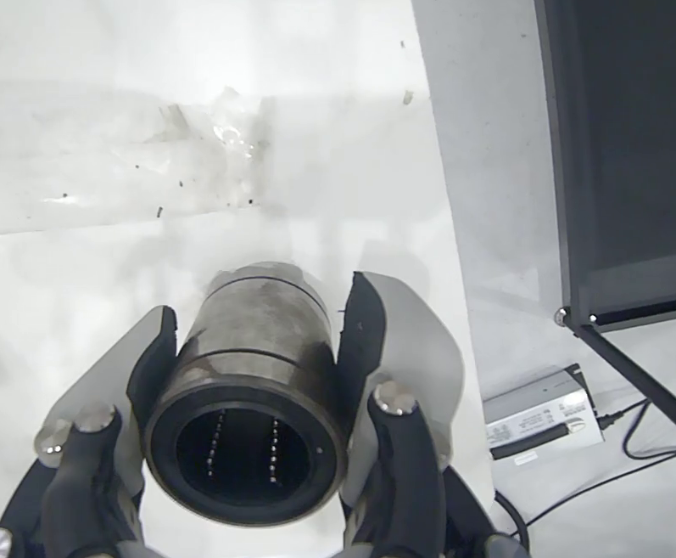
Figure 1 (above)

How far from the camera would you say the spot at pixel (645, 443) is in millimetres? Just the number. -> 907
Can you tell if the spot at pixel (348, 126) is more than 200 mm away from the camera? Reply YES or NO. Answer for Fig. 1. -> NO
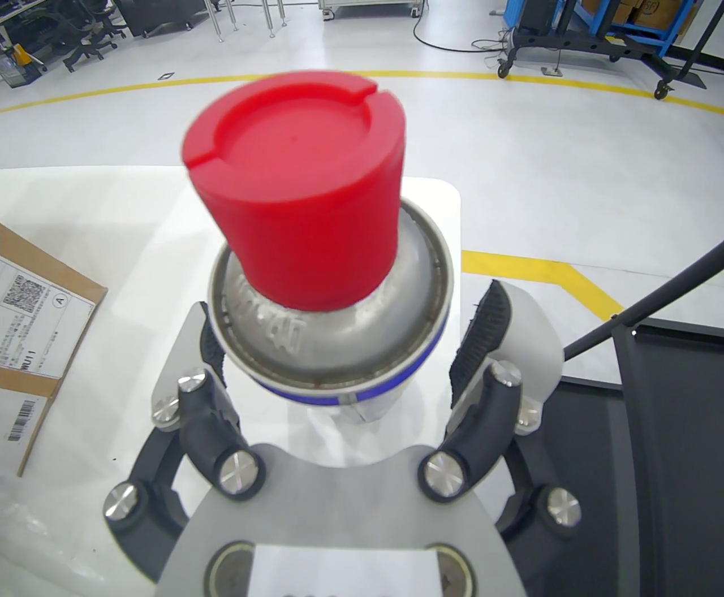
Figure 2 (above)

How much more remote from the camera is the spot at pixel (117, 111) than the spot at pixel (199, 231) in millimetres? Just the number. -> 1653
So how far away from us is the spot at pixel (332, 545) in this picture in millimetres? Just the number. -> 46
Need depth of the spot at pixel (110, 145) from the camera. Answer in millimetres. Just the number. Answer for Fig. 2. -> 1693
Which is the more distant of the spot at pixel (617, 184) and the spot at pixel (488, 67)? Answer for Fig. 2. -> spot at pixel (488, 67)
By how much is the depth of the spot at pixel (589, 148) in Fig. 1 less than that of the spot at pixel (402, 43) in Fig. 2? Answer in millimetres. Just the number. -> 1357
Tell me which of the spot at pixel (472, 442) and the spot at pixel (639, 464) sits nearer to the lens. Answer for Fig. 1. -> spot at pixel (472, 442)
